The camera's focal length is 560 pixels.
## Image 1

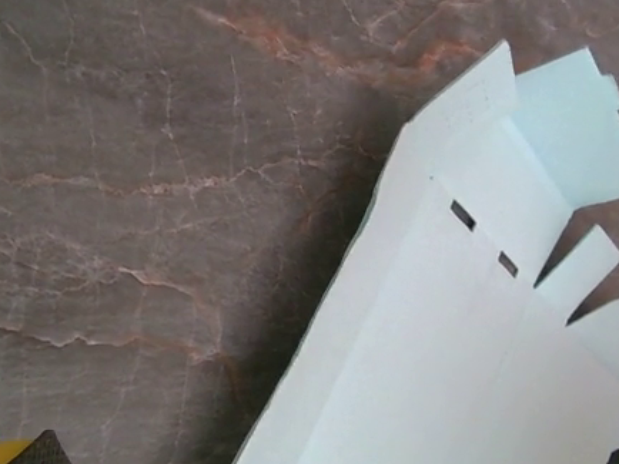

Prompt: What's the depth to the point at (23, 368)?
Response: Depth: 14.6 centimeters.

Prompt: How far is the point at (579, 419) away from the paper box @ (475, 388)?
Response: Looks like 10.5 centimeters.

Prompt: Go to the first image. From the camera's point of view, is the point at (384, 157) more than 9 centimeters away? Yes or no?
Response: Yes

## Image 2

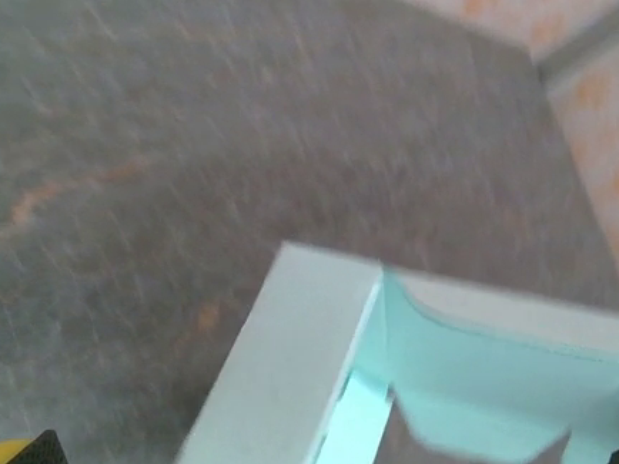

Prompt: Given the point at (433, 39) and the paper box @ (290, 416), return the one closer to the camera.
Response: Pretty sure it's the paper box @ (290, 416).

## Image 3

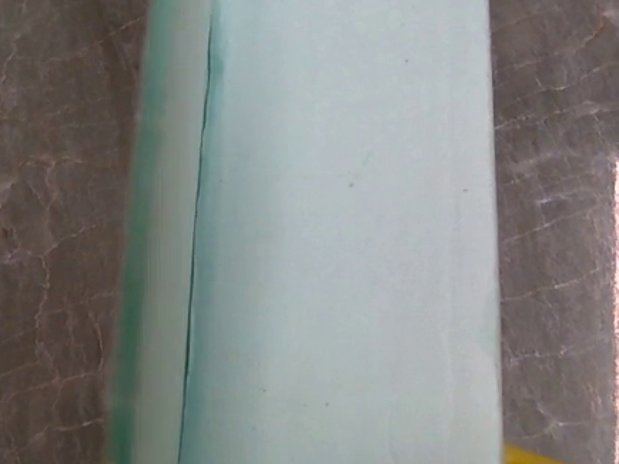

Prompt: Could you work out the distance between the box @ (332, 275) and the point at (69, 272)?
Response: Estimated: 13.6 centimeters.

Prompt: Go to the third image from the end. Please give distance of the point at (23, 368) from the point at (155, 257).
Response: About 4.6 centimeters apart.

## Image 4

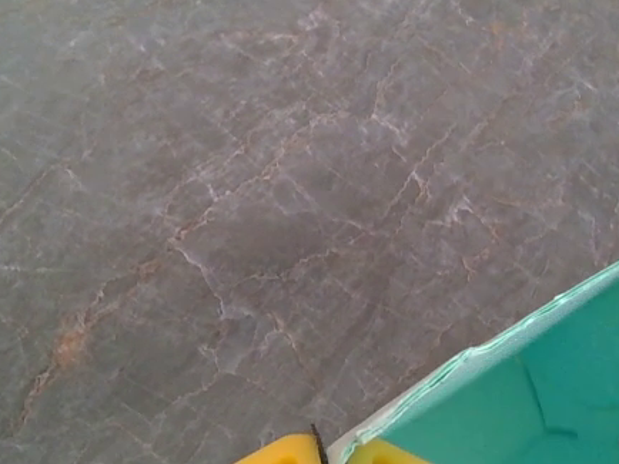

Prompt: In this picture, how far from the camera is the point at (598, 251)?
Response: Approximately 32.6 centimeters.

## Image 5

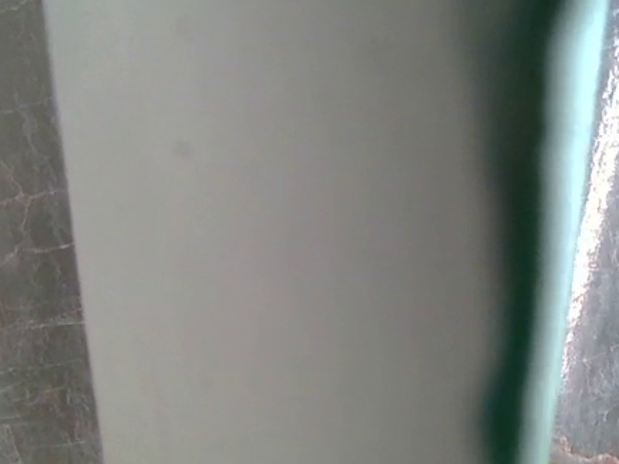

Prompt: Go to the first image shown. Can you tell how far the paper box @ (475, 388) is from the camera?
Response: Close to 25.1 centimeters.

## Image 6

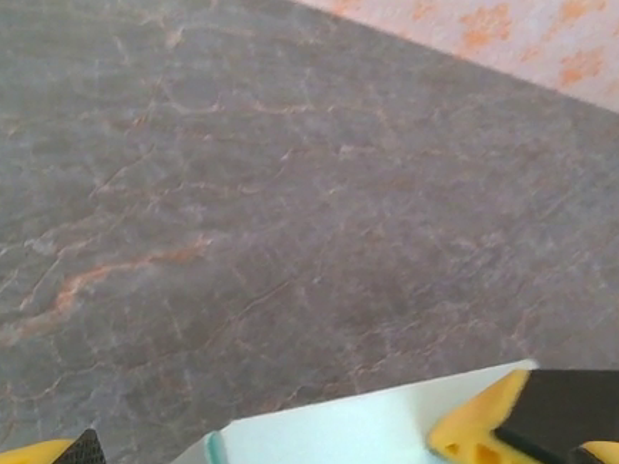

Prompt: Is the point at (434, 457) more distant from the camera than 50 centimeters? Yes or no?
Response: No

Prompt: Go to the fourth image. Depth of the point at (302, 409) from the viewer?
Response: Around 22.9 centimeters.

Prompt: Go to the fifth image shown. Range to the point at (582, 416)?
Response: It's 16.2 centimeters away.

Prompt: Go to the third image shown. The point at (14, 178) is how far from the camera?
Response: Around 19.1 centimeters.

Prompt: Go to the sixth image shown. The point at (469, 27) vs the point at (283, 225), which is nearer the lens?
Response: The nearer one is the point at (283, 225).

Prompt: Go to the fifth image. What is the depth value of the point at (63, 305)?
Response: I'd say 15.5 centimeters.

